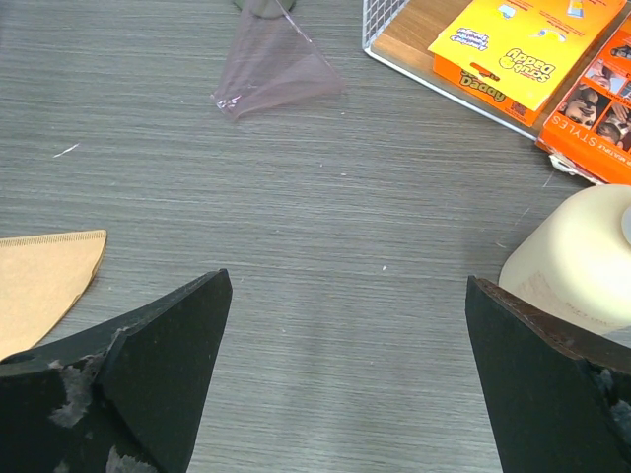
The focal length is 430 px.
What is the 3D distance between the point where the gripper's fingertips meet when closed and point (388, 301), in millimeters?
186

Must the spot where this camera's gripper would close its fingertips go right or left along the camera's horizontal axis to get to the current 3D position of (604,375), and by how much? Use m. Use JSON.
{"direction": "right", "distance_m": 0.037}

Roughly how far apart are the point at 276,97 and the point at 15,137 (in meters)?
0.248

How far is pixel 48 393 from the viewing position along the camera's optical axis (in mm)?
66

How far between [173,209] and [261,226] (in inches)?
3.13

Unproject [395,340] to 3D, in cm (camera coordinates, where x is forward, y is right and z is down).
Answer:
(31.5, 6.1, 7.8)

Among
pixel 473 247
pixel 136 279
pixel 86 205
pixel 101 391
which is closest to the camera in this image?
pixel 101 391

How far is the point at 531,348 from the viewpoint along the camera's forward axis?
9.1 cm

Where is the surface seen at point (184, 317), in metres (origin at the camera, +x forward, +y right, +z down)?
(0.117, -0.035, 0.022)

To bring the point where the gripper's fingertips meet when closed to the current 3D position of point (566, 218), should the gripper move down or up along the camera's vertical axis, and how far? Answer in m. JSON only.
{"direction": "up", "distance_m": 0.027}

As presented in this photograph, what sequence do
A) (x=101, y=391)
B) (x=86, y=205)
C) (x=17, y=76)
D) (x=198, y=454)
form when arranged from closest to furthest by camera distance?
(x=101, y=391), (x=198, y=454), (x=86, y=205), (x=17, y=76)

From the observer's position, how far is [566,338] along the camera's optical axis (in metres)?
0.086

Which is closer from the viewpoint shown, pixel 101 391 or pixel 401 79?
pixel 101 391

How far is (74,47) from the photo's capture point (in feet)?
1.506

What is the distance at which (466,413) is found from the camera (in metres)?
0.290

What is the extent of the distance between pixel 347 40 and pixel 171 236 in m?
0.256

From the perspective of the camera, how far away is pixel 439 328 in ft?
1.029

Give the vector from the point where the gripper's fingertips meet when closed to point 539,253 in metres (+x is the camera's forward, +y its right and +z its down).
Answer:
(0.085, 0.119, -0.007)

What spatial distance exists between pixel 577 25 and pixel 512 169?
131mm

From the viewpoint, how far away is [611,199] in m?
0.211

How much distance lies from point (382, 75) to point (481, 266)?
0.678ft

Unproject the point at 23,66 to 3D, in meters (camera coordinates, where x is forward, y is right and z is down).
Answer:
(0.455, -0.294, -0.172)

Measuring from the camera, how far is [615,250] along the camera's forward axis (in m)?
0.199

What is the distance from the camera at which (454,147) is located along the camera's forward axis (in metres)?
0.369

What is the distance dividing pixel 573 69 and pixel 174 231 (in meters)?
0.369

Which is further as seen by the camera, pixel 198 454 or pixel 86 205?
pixel 86 205

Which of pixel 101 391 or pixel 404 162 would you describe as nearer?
pixel 101 391
